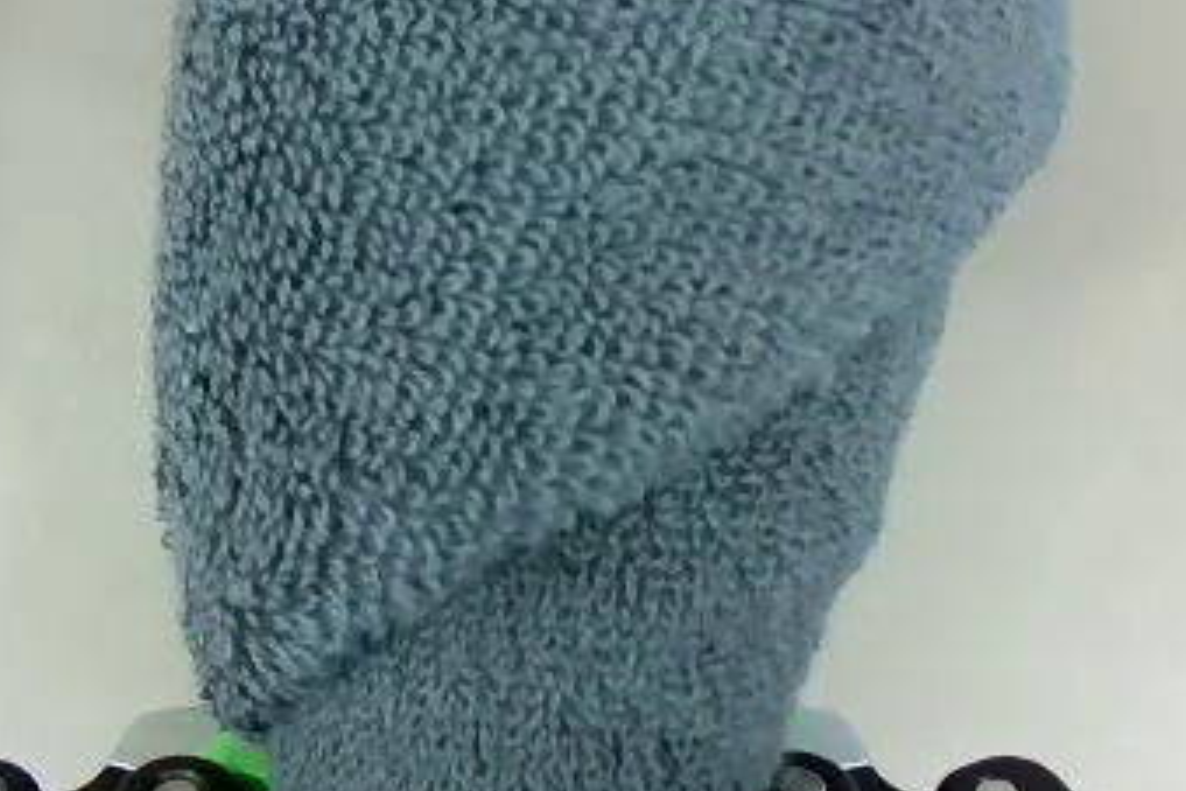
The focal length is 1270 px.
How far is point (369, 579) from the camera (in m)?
0.090
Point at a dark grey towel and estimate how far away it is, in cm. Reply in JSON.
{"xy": [596, 138], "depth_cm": 8.3}
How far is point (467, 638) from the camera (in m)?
0.090
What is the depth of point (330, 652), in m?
0.091
